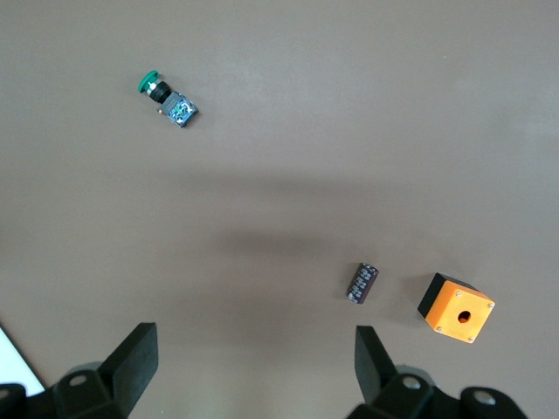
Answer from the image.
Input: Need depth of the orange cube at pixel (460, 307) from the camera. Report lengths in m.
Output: 0.517
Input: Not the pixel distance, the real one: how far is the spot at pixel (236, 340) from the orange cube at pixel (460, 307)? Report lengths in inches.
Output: 14.5
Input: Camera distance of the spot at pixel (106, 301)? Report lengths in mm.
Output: 559
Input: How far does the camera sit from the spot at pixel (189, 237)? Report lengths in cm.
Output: 53.8
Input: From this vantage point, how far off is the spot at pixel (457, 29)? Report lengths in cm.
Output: 48.1
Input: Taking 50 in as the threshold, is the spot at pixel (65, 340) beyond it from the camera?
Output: no
